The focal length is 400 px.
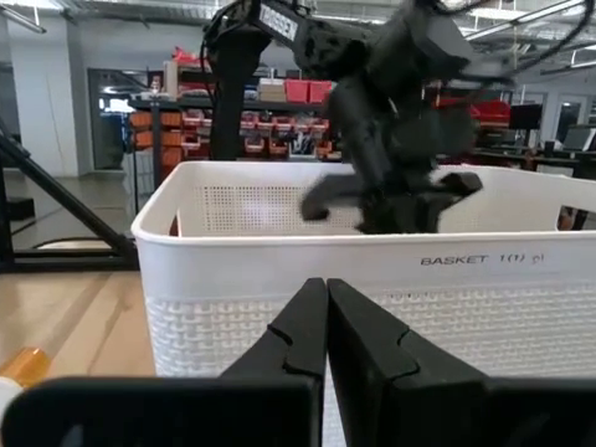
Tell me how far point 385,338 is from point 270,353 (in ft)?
0.067

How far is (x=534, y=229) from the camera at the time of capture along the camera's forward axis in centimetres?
40.3

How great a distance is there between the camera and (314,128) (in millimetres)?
2155

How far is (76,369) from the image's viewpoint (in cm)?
40.3

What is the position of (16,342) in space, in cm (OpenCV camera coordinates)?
(-32.3, 13.6, 44.4)

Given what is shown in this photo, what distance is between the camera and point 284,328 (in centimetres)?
7.3

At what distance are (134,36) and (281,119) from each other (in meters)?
3.184

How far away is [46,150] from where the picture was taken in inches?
171.42

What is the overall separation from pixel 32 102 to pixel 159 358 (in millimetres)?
5160

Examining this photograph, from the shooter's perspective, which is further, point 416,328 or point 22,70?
point 22,70

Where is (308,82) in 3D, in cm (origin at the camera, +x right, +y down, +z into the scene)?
(5.3, -74.2, 211.3)

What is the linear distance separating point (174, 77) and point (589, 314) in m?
2.658

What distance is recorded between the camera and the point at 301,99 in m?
2.119

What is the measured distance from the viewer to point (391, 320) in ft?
0.256

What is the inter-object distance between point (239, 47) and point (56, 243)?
19.60 inches

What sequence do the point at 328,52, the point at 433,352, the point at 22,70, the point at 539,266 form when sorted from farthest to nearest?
the point at 22,70 > the point at 328,52 > the point at 539,266 > the point at 433,352

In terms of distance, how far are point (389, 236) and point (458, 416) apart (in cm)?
11.0

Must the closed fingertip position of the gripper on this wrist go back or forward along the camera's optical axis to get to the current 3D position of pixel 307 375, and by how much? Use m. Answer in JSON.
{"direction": "back", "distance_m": 0.052}

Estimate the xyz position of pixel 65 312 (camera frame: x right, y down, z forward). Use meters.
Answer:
(-0.308, 0.117, 0.516)

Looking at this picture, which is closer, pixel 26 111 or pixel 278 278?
pixel 278 278

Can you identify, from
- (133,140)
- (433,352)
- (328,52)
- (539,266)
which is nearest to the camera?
(433,352)

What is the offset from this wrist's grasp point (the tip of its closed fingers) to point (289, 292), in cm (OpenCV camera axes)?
(-1.0, 0.6, 3.6)

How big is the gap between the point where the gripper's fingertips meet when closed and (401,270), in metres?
0.052

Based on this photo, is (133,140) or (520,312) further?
(133,140)

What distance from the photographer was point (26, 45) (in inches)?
162.46

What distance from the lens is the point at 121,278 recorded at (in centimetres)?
63.0

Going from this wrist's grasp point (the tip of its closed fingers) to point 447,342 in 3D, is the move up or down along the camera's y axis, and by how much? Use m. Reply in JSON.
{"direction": "down", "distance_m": 0.030}
